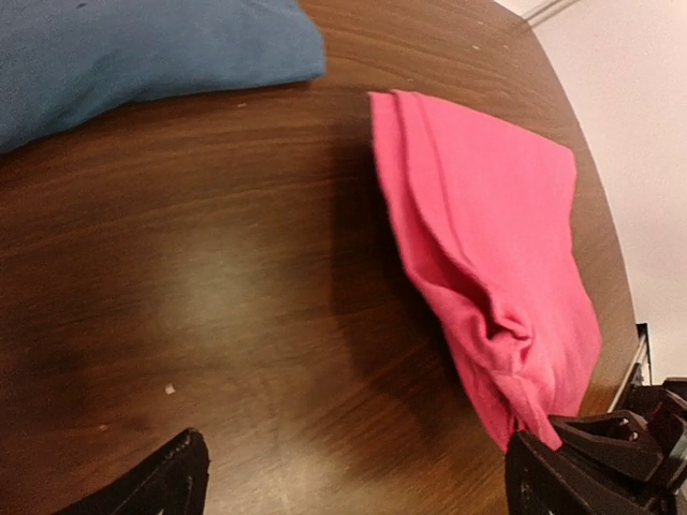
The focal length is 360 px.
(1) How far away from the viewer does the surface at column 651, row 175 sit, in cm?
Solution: 52 centimetres.
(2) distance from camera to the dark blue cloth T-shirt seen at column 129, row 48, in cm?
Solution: 13 centimetres.
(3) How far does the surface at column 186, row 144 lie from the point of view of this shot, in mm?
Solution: 173 millimetres.
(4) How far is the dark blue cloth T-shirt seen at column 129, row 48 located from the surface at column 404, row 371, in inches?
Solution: 10 inches.
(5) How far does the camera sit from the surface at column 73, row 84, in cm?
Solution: 12 centimetres.
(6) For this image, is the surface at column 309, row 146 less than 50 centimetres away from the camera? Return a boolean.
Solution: True
